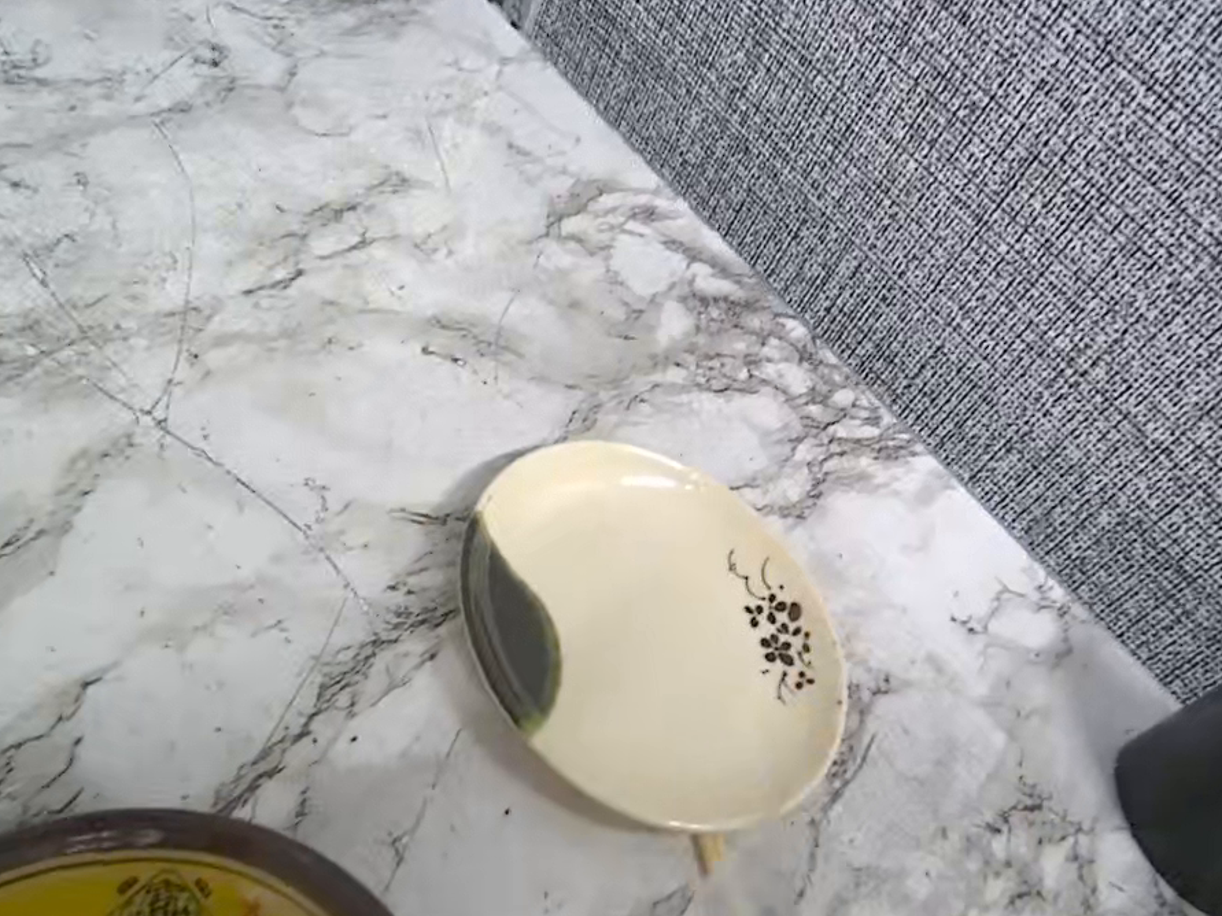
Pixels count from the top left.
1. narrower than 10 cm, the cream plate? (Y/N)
N
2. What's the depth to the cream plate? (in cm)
about 33.3 cm
